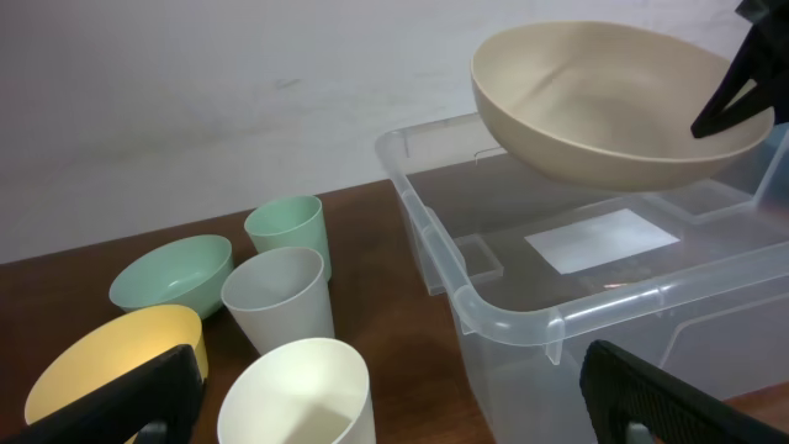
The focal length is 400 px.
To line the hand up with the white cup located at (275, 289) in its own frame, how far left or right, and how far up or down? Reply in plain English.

The alignment correction needed for the white cup located at (275, 289) in the gripper's frame is 0.100 m left and 0.123 m down.

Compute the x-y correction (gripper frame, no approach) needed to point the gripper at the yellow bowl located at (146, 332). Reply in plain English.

In gripper coordinates, pointing the fingers straight at the yellow bowl located at (146, 332) calls for a shift of 0.214 m left and 0.161 m down.

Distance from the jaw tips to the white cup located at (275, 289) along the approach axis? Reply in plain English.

The along-axis distance from the fingertips to the white cup located at (275, 289) works out to 0.203 m.

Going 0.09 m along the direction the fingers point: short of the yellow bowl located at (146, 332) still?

yes

